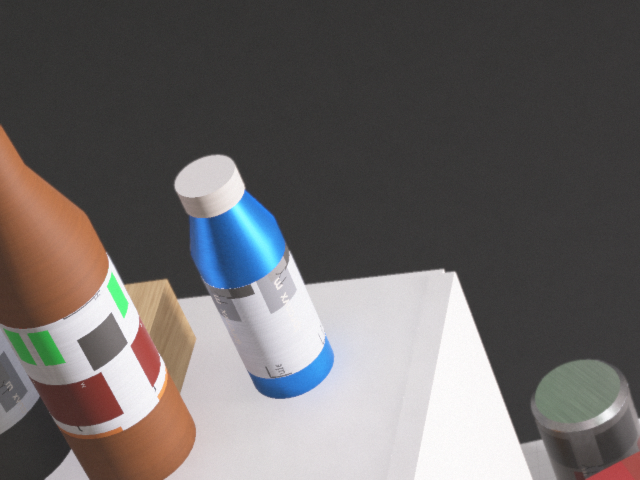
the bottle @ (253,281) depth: 35.4 in.
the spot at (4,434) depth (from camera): 36.8 in.
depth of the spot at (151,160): 124.1 in.
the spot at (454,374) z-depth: 37.6 in.
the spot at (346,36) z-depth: 127.8 in.
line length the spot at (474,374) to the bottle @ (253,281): 6.0 in.
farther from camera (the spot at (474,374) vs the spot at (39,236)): The spot at (474,374).
